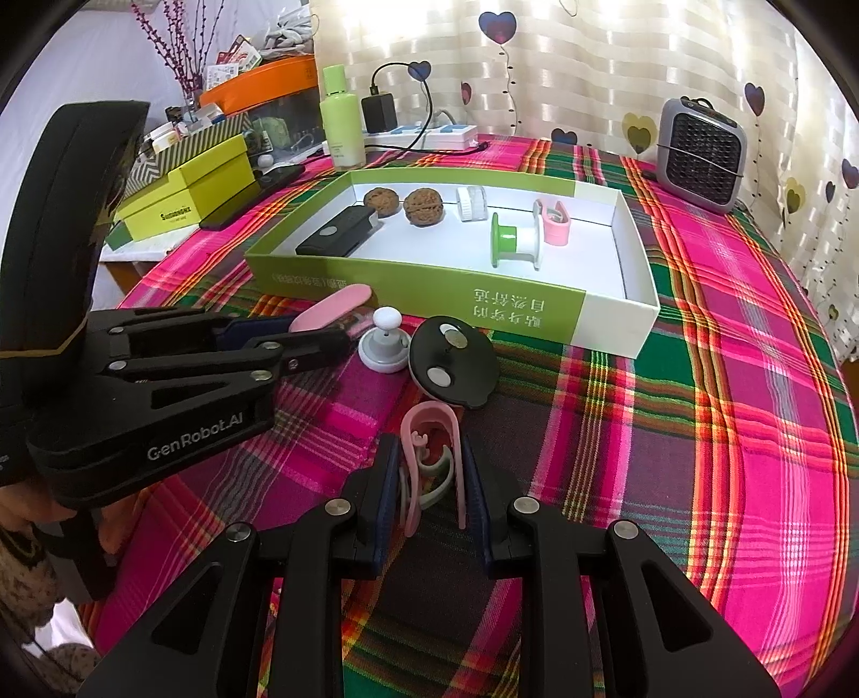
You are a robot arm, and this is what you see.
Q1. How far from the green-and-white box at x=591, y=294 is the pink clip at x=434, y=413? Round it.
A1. Roughly 8cm.

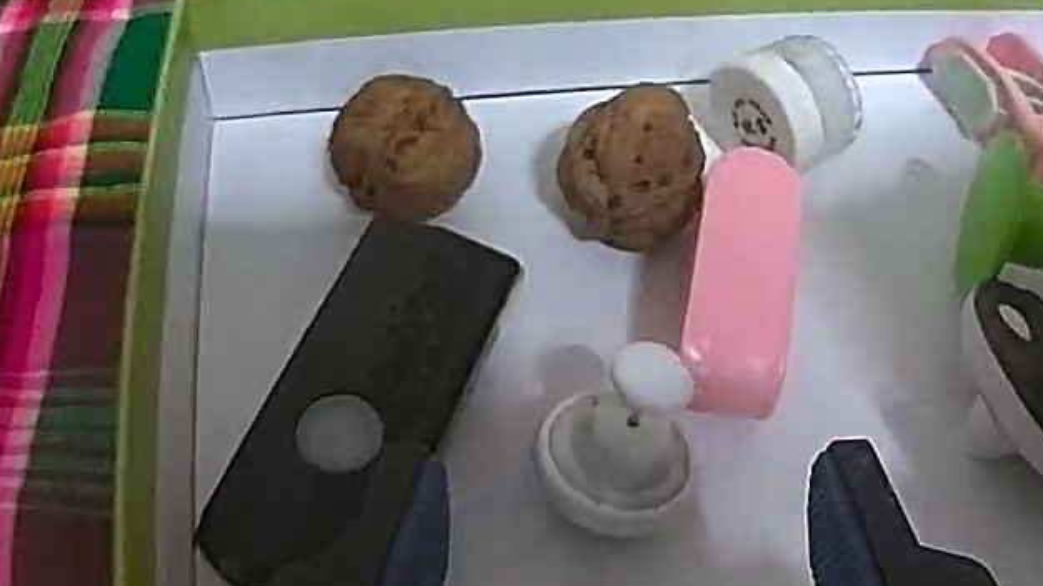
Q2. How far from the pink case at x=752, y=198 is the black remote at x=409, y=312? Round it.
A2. Roughly 6cm.

